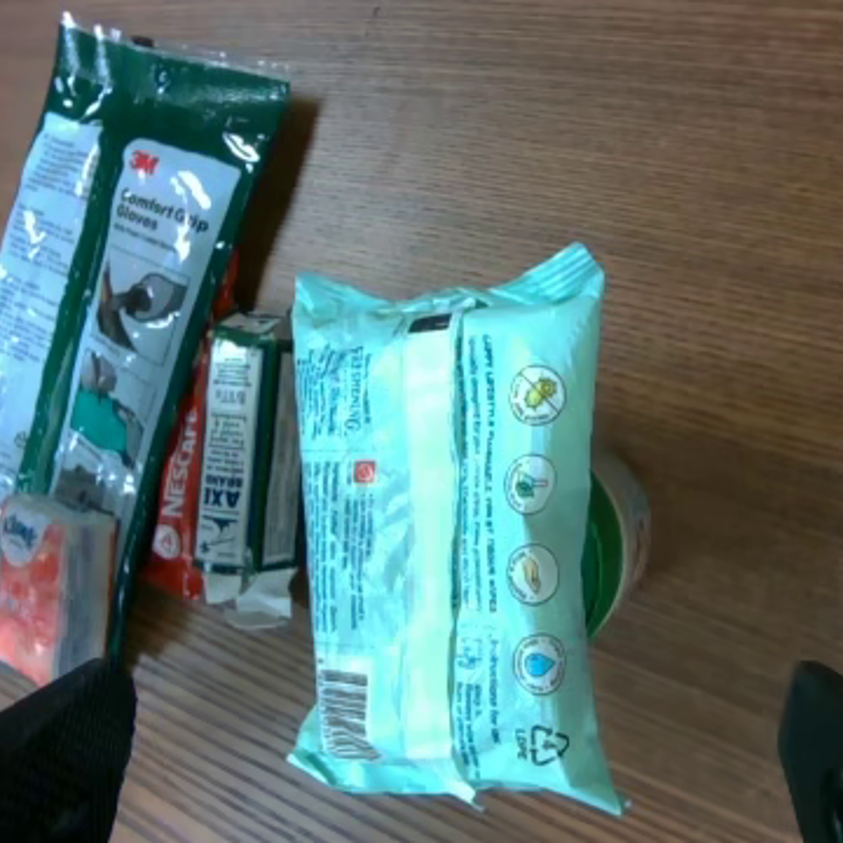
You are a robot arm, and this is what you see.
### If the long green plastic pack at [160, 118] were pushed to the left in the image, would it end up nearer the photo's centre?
No.

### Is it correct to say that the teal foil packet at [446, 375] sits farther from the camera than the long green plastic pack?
No.

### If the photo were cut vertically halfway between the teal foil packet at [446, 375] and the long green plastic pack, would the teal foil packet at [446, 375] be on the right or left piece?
Right.

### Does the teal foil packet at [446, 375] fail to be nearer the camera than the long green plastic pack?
No.

